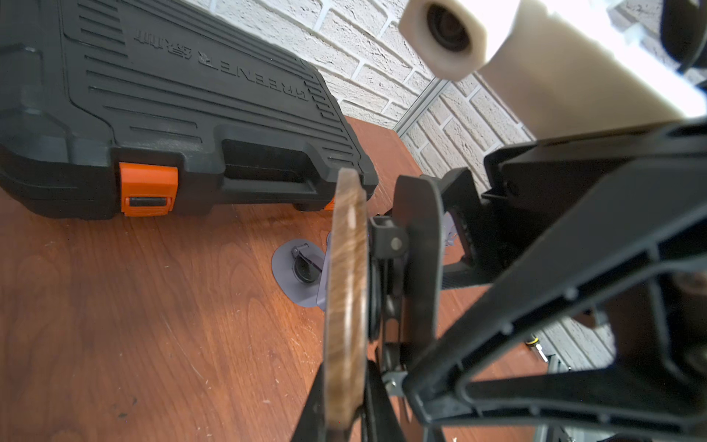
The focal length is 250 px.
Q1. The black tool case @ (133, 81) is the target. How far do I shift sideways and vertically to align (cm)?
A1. 17.9 cm left / 9.7 cm up

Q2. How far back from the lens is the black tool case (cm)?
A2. About 20.7 cm

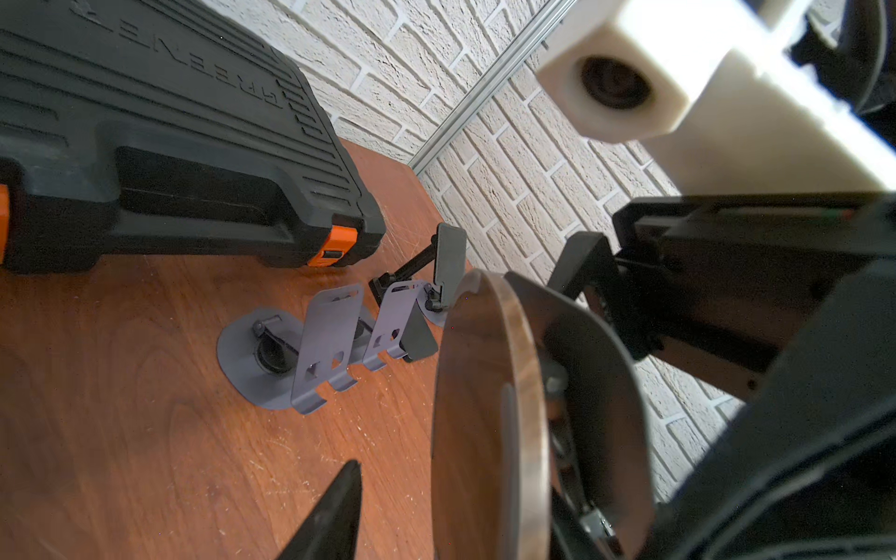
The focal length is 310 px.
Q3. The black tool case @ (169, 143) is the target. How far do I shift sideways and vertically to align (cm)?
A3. 18.2 cm left / 7.5 cm up

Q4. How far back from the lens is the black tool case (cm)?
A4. About 21.0 cm

